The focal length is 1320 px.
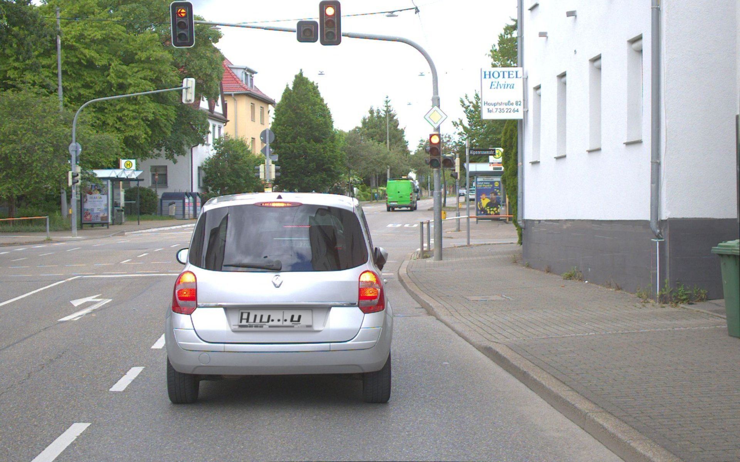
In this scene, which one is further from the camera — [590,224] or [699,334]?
[590,224]

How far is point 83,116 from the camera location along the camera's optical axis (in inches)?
2432

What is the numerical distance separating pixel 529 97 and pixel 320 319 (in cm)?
1710

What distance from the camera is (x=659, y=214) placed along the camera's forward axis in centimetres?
1738

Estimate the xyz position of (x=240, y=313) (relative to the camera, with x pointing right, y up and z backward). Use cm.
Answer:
(-88, -60, -915)

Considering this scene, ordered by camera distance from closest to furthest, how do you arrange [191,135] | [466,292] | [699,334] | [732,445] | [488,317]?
[732,445]
[699,334]
[488,317]
[466,292]
[191,135]

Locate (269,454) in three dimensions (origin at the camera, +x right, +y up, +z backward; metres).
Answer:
(-0.58, -1.34, -7.82)

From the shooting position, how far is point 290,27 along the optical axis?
3107 centimetres

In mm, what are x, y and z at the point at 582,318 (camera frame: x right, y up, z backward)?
(2552, -1090, -15641)

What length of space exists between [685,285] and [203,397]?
8.81m

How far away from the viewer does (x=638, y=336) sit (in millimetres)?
13341

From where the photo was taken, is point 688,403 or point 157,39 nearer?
point 688,403

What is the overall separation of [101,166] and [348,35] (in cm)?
3103

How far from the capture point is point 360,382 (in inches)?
381

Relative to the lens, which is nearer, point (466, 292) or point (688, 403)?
point (688, 403)

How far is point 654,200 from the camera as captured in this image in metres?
17.7

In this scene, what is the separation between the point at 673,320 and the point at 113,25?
6164cm

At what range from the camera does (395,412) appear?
9.47 m

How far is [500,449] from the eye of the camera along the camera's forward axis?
8144 millimetres

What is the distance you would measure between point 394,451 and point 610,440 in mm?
1336

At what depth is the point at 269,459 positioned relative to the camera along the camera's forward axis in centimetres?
780

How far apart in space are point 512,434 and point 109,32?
65.6 metres

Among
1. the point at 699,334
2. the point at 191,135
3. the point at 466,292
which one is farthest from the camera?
the point at 191,135
